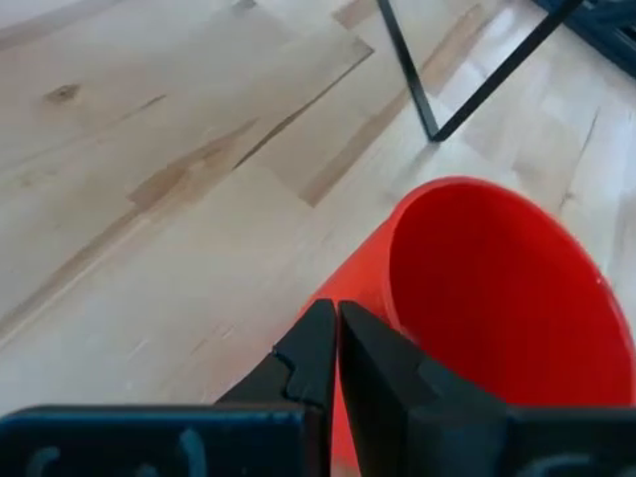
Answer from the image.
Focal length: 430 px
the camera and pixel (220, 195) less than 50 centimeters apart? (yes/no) yes
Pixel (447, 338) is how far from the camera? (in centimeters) about 17.5 centimeters
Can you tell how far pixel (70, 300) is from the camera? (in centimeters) about 16.0 centimeters
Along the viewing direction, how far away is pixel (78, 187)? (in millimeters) about 182 millimeters
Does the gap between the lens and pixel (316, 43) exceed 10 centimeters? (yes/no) yes
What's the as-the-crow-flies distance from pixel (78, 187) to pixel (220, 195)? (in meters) about 0.063 meters
